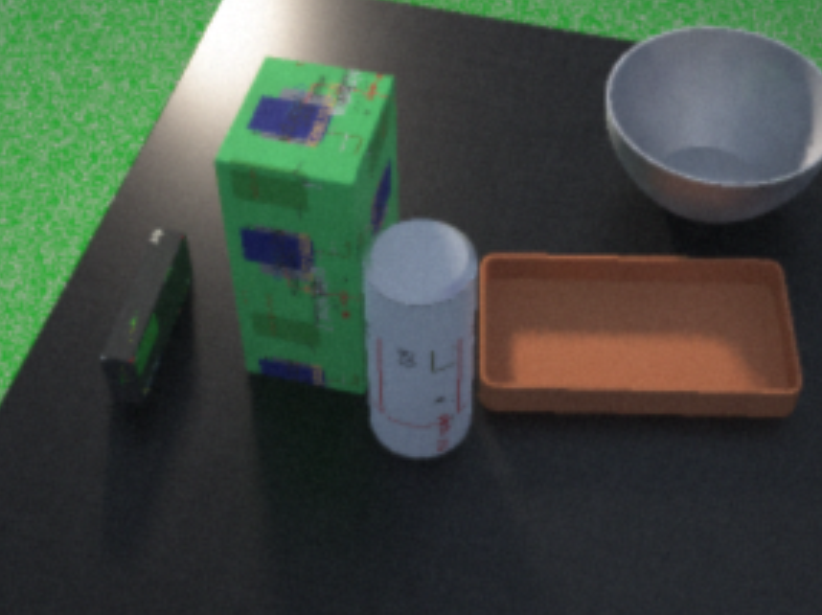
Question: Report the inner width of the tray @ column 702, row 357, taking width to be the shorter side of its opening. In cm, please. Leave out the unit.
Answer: 8.9

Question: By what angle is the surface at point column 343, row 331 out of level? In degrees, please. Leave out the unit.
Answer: 90

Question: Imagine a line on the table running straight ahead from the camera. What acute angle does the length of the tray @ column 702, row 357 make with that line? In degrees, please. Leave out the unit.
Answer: 87

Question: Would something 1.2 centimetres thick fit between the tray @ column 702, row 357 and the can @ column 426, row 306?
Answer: no

